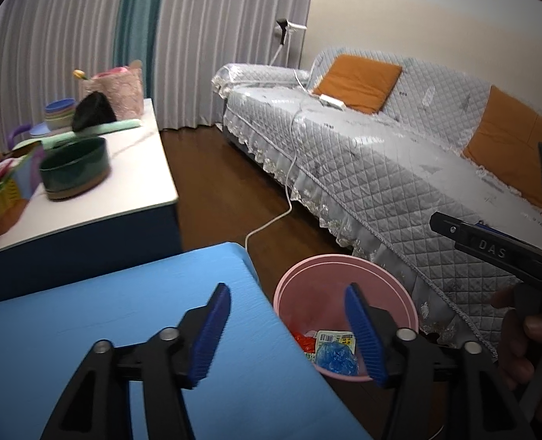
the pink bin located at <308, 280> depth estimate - 17.6 inches
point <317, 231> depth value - 38.0 inches
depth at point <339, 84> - 50.0 inches
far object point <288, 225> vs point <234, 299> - point <288, 225>
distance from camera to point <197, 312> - 3.6 inches
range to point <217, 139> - 70.6 inches
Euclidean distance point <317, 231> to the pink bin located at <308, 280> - 21.1 inches
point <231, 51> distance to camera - 68.1 inches
